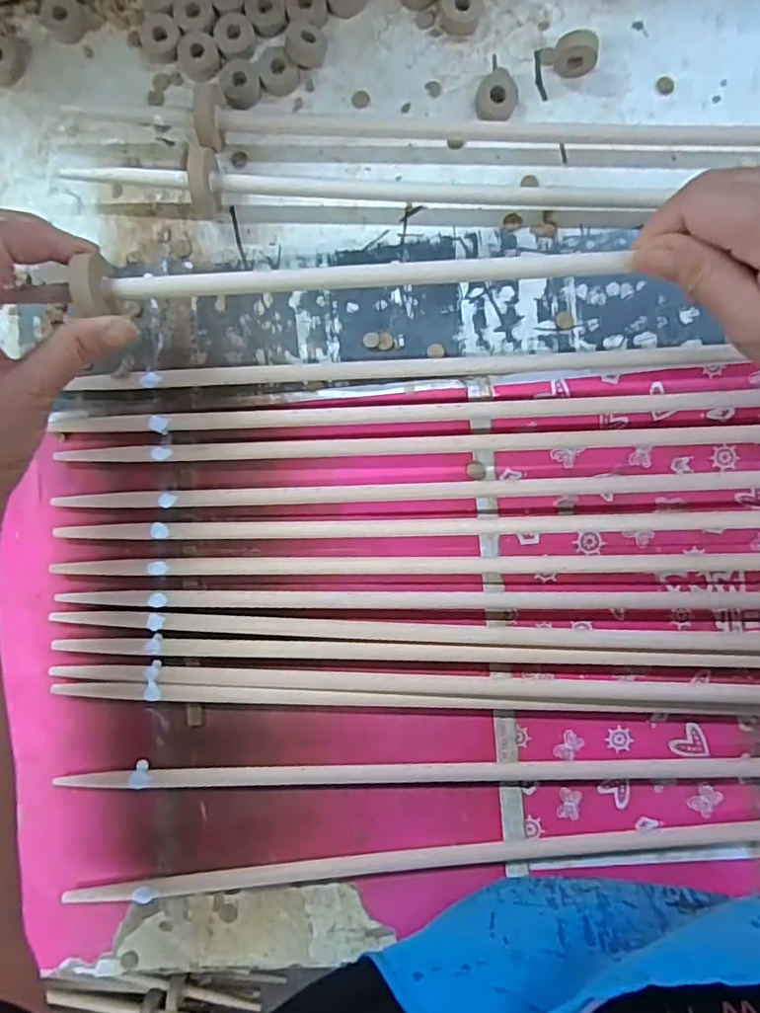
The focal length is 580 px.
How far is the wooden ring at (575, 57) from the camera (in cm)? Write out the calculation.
Edges: (575, 30), (575, 79)
Physical size ≈ 2.9 cm
Apparent size = 79 − 30 = 49 px
Depth = focal length × physical size / apparent size = 580 × 2.9 / 49 = 34.3 cm
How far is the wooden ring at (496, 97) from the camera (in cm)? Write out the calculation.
Edges: (497, 67), (497, 121)
Physical size ≈ 3.3 cm
Apparent size = 121 − 67 = 54 px
Depth = focal length × physical size / apparent size = 580 × 3.3 / 54 = 35.4 cm
